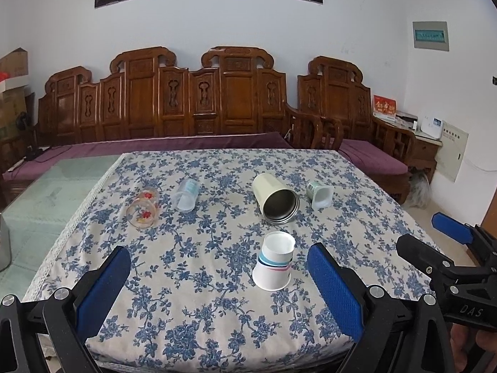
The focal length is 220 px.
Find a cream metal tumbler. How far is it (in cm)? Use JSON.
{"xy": [275, 198], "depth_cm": 50.8}
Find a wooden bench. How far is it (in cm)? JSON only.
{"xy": [213, 102], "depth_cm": 149.2}
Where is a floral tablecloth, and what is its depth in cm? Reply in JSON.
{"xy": [206, 299], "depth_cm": 32.7}
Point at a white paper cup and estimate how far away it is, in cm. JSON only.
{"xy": [274, 260], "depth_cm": 31.4}
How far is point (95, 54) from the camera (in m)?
1.339
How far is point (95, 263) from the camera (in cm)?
37.8
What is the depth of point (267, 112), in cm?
151.1
